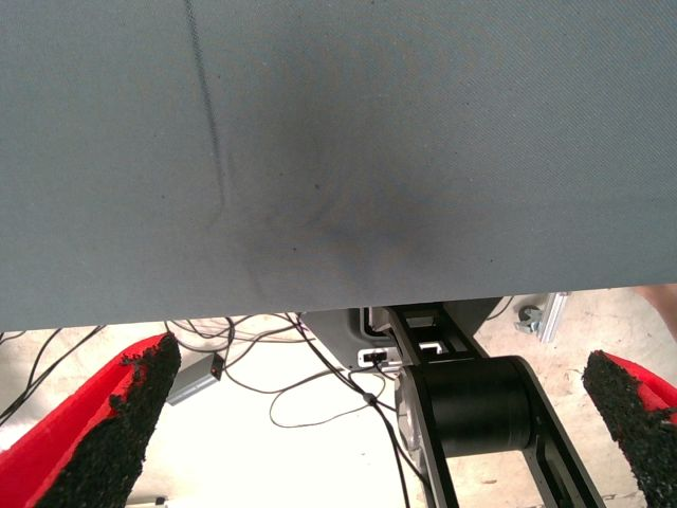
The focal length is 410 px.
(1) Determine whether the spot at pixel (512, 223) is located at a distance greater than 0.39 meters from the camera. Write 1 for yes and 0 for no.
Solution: 0
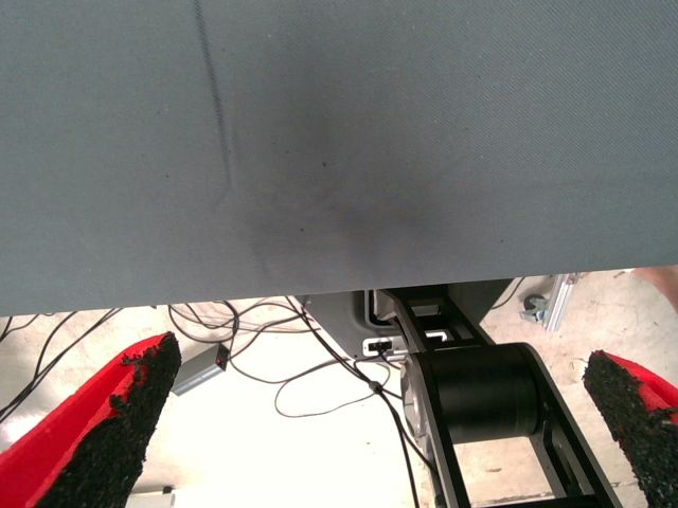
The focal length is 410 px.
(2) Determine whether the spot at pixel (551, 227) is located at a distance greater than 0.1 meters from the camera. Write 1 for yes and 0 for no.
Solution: 1
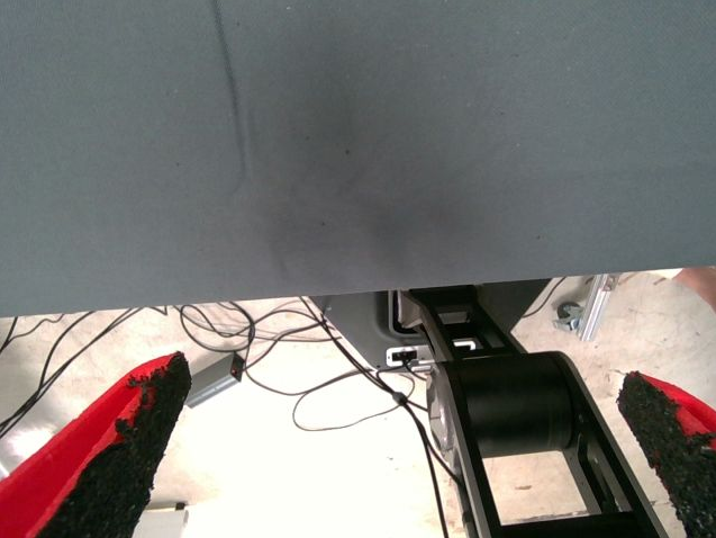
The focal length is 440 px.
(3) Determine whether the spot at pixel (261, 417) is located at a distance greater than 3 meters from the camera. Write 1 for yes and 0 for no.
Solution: 0
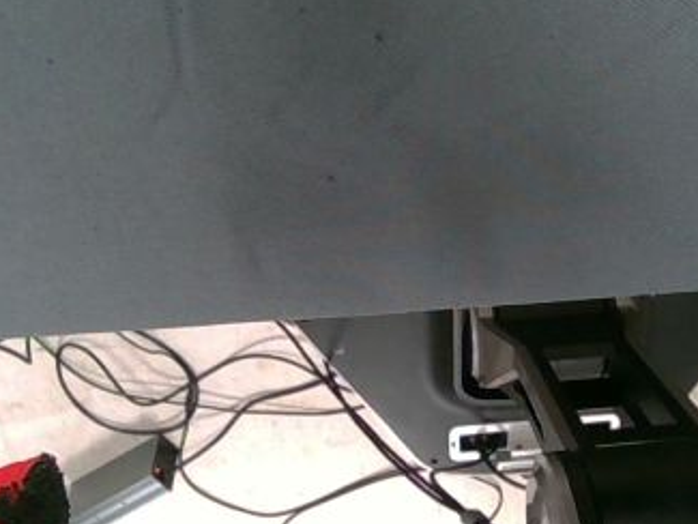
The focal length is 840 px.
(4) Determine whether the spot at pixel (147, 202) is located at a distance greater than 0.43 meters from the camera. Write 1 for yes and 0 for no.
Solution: 0
